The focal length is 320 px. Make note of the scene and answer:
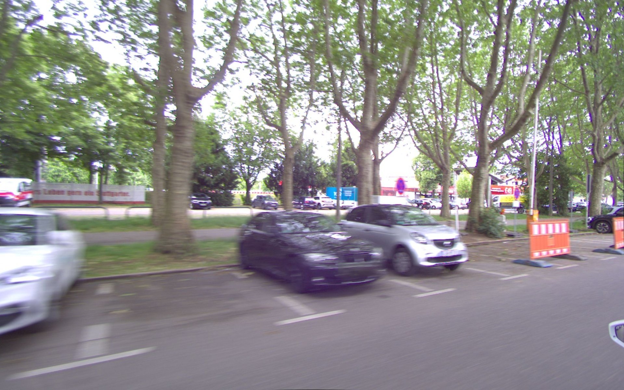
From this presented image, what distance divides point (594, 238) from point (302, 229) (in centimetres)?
1460

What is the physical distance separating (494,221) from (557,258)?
678cm

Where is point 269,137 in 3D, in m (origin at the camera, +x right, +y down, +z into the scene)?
(-5.23, -6.61, 37.10)

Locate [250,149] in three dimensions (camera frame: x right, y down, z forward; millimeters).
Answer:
(-7362, -5299, 36810)

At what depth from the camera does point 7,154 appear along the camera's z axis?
2666cm

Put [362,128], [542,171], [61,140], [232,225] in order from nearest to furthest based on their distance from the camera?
[362,128]
[232,225]
[61,140]
[542,171]

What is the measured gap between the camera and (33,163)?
30267 millimetres

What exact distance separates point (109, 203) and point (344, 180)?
28073mm

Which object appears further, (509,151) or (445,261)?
(509,151)

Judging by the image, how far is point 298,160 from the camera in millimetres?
40103

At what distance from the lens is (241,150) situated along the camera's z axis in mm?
38486

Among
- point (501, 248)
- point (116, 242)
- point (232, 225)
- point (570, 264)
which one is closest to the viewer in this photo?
point (570, 264)

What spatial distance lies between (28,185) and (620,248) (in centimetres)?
3808

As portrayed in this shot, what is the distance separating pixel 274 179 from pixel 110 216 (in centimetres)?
2301

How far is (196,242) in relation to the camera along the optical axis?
9992 mm

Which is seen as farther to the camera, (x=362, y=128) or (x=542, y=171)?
(x=542, y=171)

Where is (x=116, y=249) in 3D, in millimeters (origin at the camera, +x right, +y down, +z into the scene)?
(-5582, 1421, 9036)

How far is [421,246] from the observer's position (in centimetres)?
677

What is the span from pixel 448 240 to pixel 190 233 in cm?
696

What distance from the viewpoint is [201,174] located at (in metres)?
33.5

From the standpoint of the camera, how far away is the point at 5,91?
51.9 feet

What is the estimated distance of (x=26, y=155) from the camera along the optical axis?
29.7m

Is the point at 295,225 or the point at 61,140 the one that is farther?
the point at 61,140
